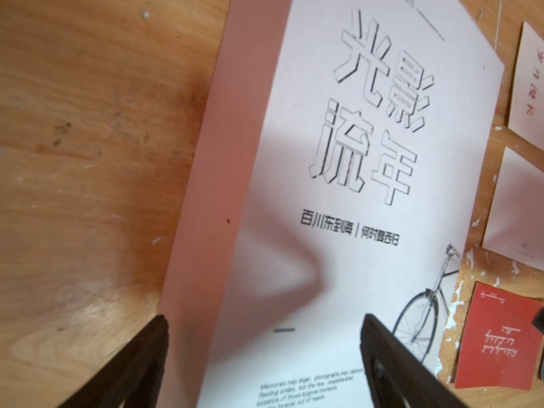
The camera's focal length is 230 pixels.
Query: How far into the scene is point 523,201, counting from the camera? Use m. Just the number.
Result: 0.251
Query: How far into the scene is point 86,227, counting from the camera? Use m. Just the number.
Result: 0.102
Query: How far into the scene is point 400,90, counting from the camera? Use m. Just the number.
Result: 0.122
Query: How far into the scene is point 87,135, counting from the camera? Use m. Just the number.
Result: 0.098
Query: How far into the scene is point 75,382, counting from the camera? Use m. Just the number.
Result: 0.106
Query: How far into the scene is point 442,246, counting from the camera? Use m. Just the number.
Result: 0.140
